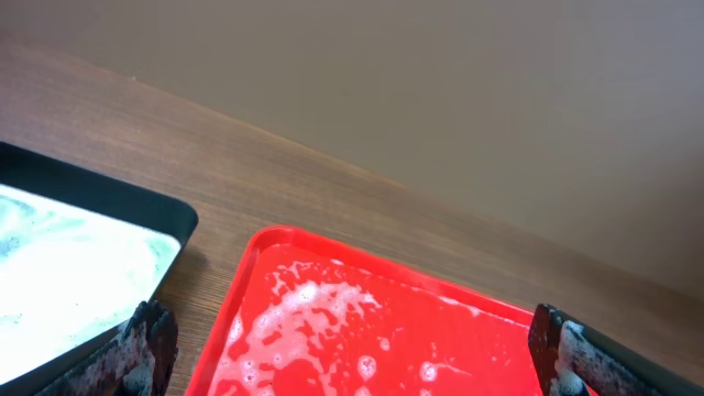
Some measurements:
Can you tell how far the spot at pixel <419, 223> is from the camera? roughly 54.6cm
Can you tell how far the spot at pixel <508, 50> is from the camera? roughly 52.1cm
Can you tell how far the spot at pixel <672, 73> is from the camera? roughly 54.4cm
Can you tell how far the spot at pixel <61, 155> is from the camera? roughly 34.3cm
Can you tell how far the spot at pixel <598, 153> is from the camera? roughly 61.7cm
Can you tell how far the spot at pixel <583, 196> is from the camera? roughly 66.5cm
